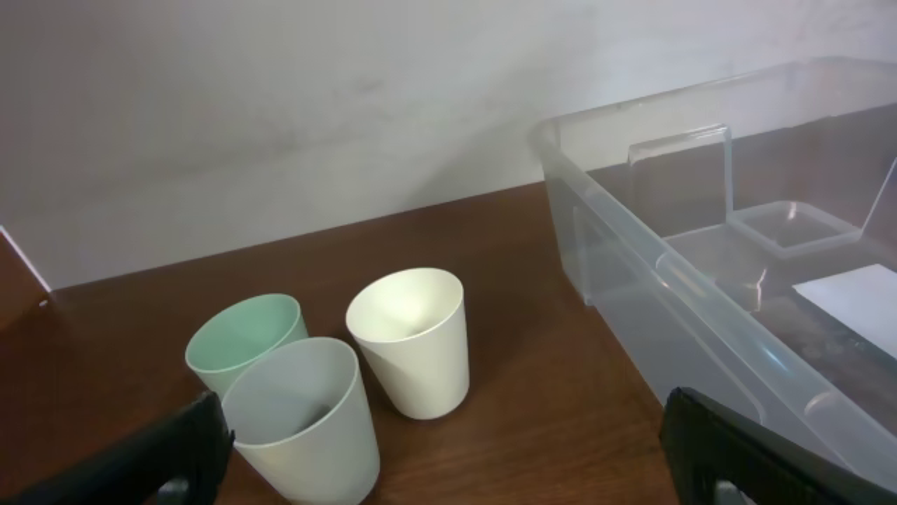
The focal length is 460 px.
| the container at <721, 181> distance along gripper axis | 33 centimeters |
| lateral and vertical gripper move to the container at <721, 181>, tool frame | Right 25 centimeters and down 5 centimeters |
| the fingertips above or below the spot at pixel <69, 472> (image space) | Above |
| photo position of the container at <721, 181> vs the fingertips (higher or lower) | Higher |
